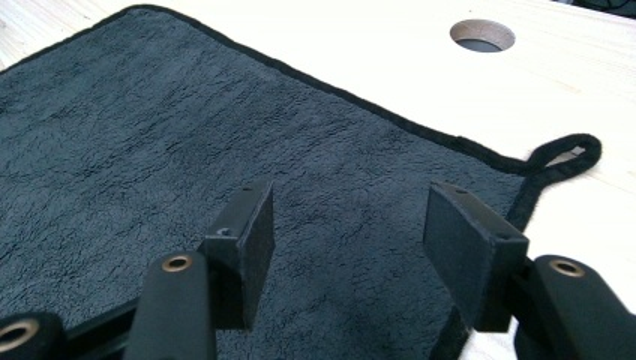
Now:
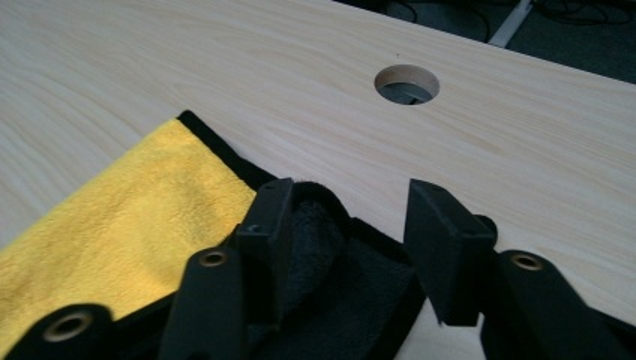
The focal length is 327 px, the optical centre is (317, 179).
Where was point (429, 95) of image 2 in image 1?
[502, 48]
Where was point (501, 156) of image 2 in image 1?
[583, 97]
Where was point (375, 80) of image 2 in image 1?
[450, 32]
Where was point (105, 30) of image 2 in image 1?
out of view
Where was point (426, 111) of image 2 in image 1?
[504, 58]
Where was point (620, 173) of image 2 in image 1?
out of view
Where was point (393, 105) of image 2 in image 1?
[471, 52]
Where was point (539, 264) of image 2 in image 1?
on the gripper
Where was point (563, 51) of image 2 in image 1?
hidden
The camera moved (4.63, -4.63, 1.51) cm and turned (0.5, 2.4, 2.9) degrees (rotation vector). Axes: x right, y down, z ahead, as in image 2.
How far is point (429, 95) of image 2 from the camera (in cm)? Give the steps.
Same point in image 1: (502, 48)
Lens distortion: small
Without the rotation = (502, 48) rotated by (-0.5, -2.4, -2.9) degrees = (477, 46)
Shift in y = 46 - 95 = -49 px
Pixels from centre = 46 - 179 = -133 px
Depth = (focal length * move down - pixels from centre * move ahead) / shift = (327 * (-4.63) - (-133) * 1.51) / (-49) = (-1514.01 - (-200.83)) / (-49) = -1313.18 / (-49) = 26.8 cm
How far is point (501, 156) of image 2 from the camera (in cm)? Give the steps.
Same point in image 1: (583, 97)
Lens distortion: small
Without the rotation = (583, 97) rotated by (-0.5, -2.4, -2.9) degrees = (556, 90)
Shift in y = 90 - 156 = -66 px
Pixels from centre = 90 - 179 = -89 px
Depth = (focal length * move down - pixels from centre * move ahead) / shift = (327 * (-4.63) - (-89) * 1.51) / (-66) = (-1514.01 - (-134.39)) / (-66) = -1379.62 / (-66) = 20.9 cm
